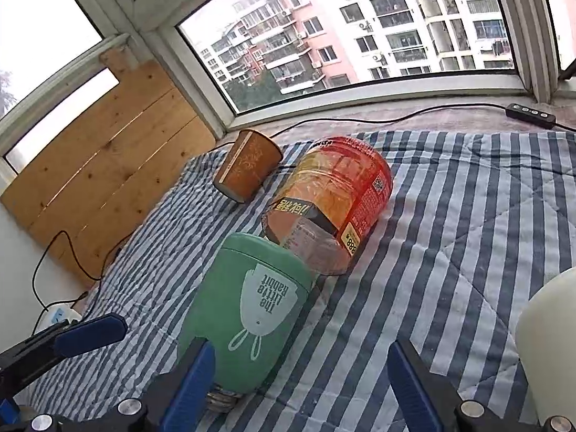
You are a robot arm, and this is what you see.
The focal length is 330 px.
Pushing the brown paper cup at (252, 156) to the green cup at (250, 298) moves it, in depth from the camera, closer
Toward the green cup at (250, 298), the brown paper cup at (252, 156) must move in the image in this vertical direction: down.
